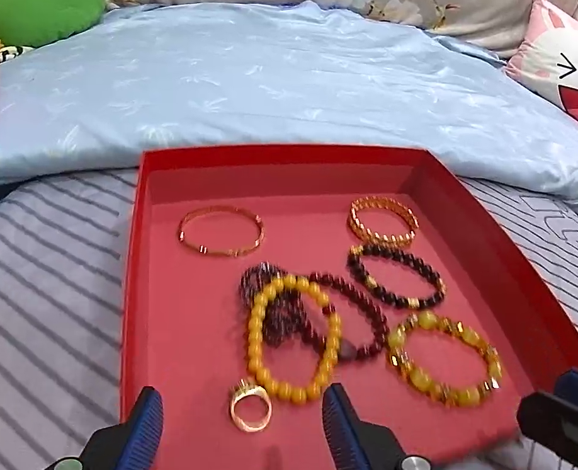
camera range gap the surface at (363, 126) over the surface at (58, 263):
140 mm.
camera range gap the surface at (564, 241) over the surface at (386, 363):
141 mm.
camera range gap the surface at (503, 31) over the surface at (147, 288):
742 mm.
